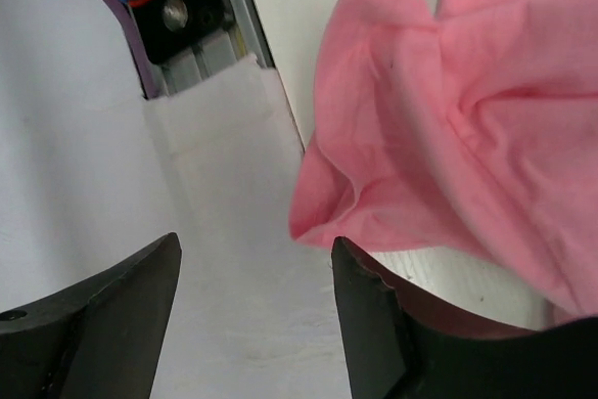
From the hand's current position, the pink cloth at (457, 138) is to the right.
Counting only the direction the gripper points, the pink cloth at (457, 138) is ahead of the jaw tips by 66 mm.
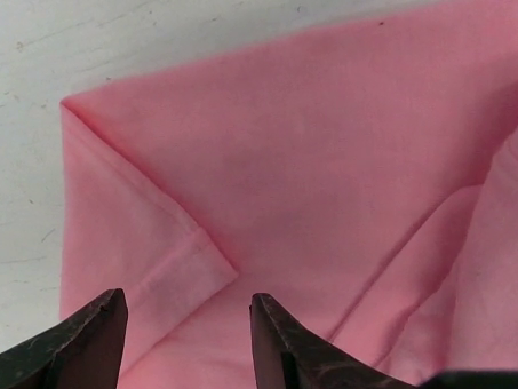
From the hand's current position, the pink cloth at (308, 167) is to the right.
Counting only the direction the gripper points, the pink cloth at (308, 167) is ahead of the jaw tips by 32 mm.
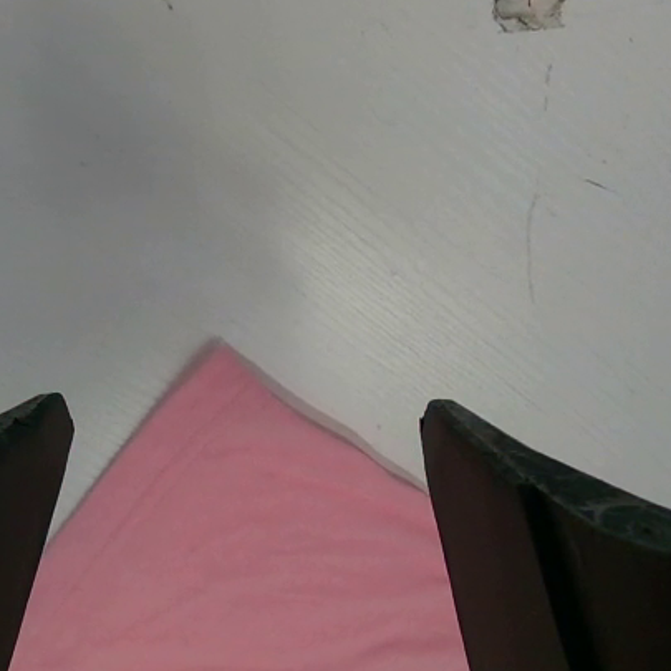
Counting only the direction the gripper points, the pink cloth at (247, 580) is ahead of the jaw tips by 9 mm.
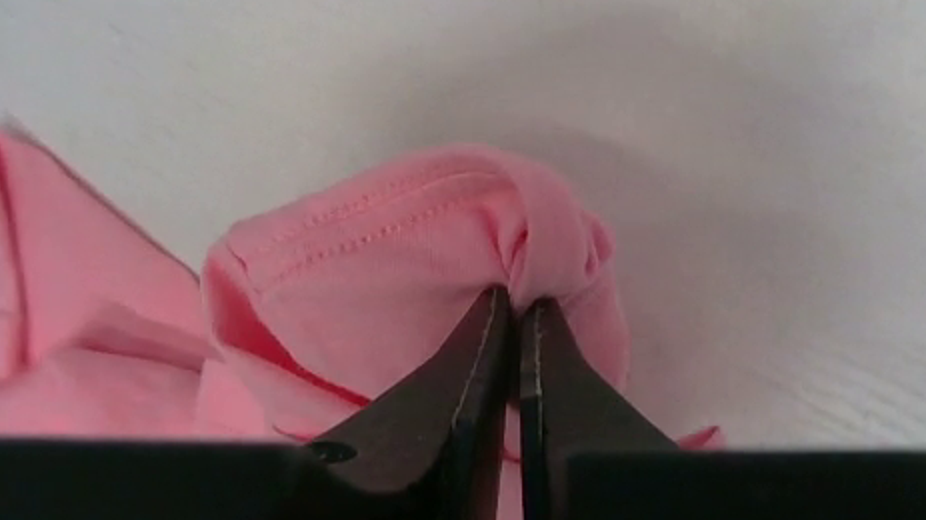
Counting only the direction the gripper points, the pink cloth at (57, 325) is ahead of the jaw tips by 60 mm.
